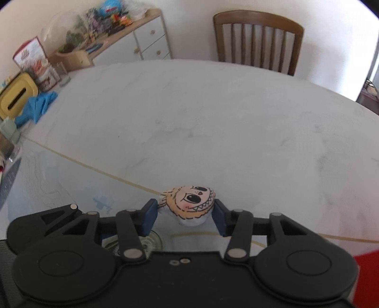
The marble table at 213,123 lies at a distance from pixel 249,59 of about 32 inches.
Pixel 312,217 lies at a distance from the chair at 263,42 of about 36 inches.
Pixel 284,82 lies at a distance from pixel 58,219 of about 16 inches.
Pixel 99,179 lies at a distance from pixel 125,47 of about 26 inches.
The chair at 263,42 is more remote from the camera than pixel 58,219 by 22 inches.
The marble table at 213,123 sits 10 inches from the camera.
